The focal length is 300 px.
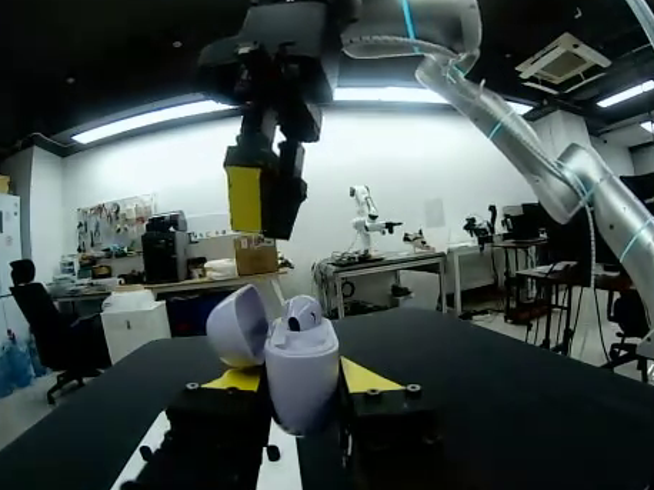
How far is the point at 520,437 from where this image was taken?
182 millimetres

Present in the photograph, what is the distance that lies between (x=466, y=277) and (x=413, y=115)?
2047 millimetres

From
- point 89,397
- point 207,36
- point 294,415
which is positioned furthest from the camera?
point 207,36

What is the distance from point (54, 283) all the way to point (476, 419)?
347.0 centimetres

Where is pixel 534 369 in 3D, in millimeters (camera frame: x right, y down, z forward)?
(265, 154, 290)

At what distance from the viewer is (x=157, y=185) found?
114.03 inches

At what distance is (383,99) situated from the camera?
3.045 metres

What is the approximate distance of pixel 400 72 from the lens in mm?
2887

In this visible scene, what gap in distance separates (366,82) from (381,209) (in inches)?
54.18

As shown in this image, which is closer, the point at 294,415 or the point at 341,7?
the point at 294,415

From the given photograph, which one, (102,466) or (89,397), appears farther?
(89,397)

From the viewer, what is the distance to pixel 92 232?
275.2cm

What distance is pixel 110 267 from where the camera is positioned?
272.2cm

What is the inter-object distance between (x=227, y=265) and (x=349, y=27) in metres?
2.440

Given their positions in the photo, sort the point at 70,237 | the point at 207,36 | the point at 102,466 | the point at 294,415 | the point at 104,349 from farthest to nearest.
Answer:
the point at 70,237 > the point at 207,36 > the point at 104,349 > the point at 102,466 > the point at 294,415

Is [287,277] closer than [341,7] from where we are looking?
No

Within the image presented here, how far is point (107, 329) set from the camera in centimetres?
168.3

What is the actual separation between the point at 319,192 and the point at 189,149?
1.531 m

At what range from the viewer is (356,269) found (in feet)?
7.268

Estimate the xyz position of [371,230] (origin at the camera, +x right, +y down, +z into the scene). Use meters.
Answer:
(0.408, -0.129, 2.715)

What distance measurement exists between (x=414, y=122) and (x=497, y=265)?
6.568ft

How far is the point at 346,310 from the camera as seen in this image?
112.08 inches

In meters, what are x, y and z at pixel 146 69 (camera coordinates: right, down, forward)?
(-1.909, -1.914, 2.410)
